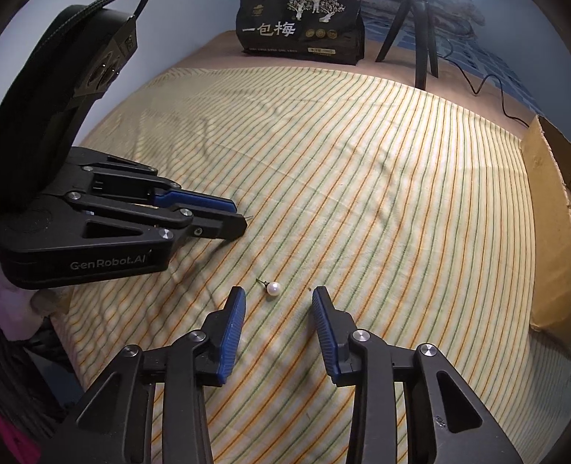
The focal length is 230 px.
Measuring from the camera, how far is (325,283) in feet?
0.436

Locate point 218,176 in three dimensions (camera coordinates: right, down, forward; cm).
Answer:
(-5.7, -4.8, 18.7)

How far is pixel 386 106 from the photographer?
212mm

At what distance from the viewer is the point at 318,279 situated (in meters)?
0.135

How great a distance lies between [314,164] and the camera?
0.585 ft

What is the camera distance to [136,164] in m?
0.133

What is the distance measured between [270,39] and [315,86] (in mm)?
181

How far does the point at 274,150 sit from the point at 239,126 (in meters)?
0.062

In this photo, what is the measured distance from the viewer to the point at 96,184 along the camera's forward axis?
0.321ft

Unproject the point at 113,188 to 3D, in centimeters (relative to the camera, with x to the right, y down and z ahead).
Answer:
(-10.4, -2.7, 10.8)

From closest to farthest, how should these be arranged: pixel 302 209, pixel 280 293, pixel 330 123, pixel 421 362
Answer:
pixel 421 362, pixel 280 293, pixel 302 209, pixel 330 123

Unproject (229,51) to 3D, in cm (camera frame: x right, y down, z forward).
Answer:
(-12.2, -40.6, 38.4)

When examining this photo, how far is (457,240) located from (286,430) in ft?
0.546

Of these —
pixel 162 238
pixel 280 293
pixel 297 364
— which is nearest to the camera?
pixel 162 238

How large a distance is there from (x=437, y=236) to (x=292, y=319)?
0.373ft

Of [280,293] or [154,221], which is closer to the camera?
[154,221]

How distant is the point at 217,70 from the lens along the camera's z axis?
31.4 centimetres

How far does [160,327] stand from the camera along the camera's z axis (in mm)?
131

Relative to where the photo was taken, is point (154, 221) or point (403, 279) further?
point (403, 279)

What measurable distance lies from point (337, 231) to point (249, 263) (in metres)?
0.061

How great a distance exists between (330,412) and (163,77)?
1.927 ft

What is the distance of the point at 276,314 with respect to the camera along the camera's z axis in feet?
0.419

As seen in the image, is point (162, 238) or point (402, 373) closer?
point (402, 373)
